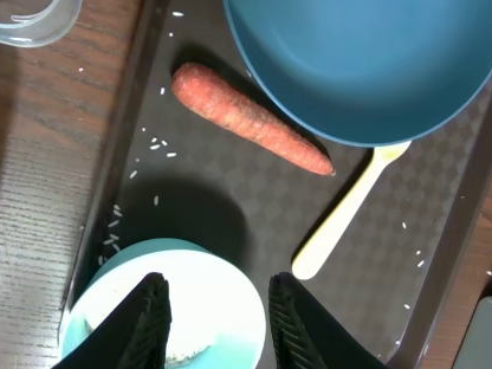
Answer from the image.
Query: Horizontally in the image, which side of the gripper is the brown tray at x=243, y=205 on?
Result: Right.
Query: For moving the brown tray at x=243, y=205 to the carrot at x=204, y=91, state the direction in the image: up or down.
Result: Up.
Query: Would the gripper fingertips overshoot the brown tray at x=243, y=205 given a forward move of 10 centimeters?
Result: No.
